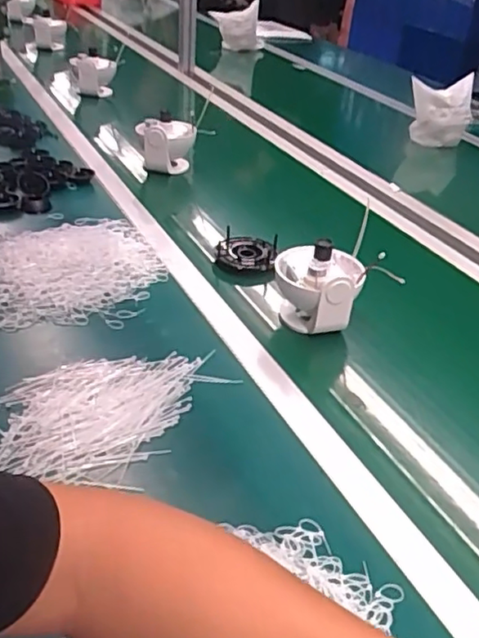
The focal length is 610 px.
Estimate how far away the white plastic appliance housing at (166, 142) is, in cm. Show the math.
Endpoints: (135, 130), (197, 130)
Actual span ≈ 12.5 cm
Span in the image = 197 - 135 = 62 px
Depth = focal length · actual span / span in the image = 610 · 12.5 / 62 = 123.0 cm
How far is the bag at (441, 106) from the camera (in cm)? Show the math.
Endpoints: (473, 73), (412, 141)
Actual span ≈ 22.9 cm
Span in the image = √((473 - 412)² + (141 - 73)²) = 91 px
Depth = focal length · actual span / span in the image = 610 · 22.9 / 91 = 153.5 cm
